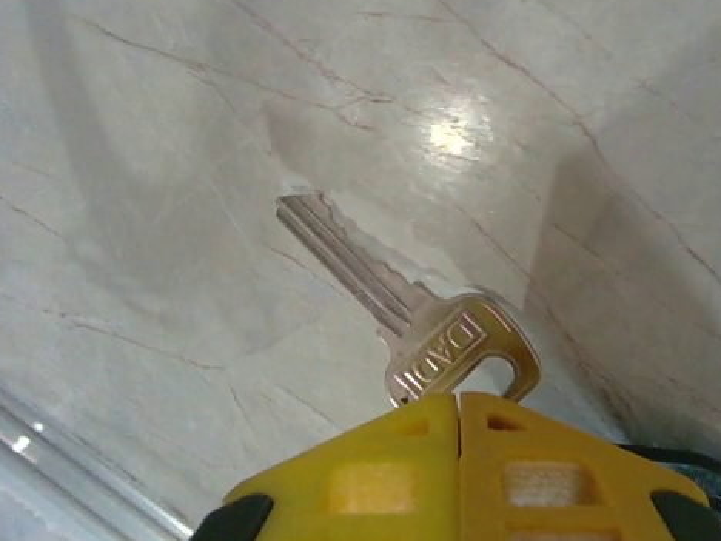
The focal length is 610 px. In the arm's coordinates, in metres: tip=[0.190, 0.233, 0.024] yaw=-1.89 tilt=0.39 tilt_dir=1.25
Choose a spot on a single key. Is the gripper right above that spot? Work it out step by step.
Single key: pixel (410, 307)
Spot straight below the gripper: (488, 372)
Offset right in the image ~ -0.015 m
Offset up in the image ~ 0.008 m
Image right, in the arm's axes = (cos(yaw), sin(yaw)) = (cos(-1.89), sin(-1.89)) = (-0.314, -0.949)
Image up, in the arm's axes = (-sin(yaw), cos(yaw)) = (0.949, -0.314)
Move = offset right * image right + offset up * image up = -0.015 * (-0.314, -0.949) + 0.008 * (0.949, -0.314) = (0.012, 0.012) m
Target = tip + move = (0.190, 0.233) + (0.012, 0.012) = (0.202, 0.245) m
Length of the move = sqrt(0.012**2 + 0.012**2) = 0.017 m
Lined up (within 0.02 m)? 0.017 < 0.02, so yes
